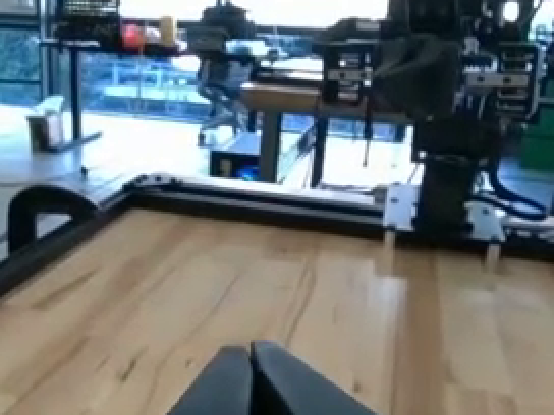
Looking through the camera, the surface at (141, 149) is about 13.9 ft away.
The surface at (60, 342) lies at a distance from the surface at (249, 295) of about 0.6 ft.
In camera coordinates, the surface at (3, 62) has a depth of 15.2 ft.
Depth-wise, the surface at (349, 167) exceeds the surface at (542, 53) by 8.8 ft.
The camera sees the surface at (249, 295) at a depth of 1.9 ft.
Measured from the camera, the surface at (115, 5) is 12.7 ft away.
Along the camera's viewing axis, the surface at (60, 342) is 1.5 ft out.
